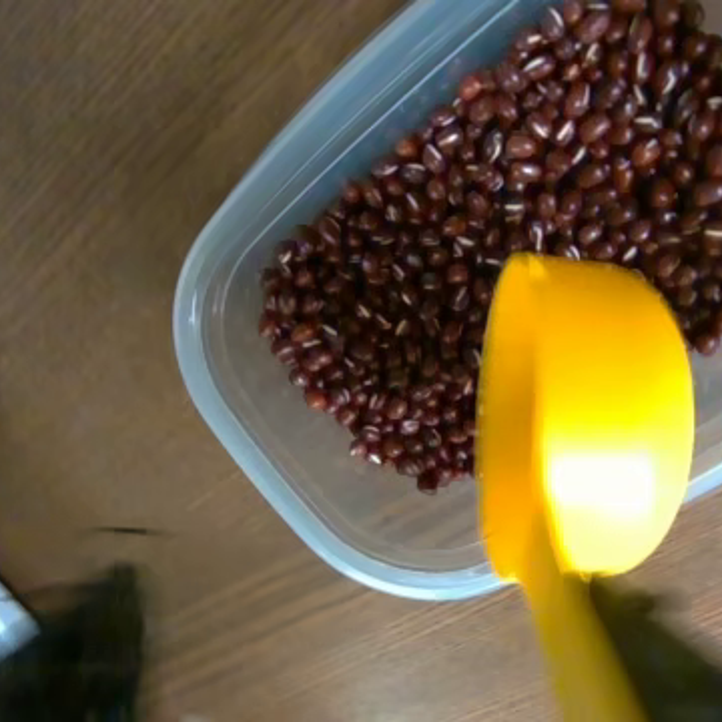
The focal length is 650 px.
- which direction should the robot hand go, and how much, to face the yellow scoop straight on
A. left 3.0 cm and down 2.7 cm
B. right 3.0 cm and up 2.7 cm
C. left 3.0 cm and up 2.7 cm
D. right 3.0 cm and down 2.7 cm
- B
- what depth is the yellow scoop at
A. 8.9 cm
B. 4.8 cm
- A
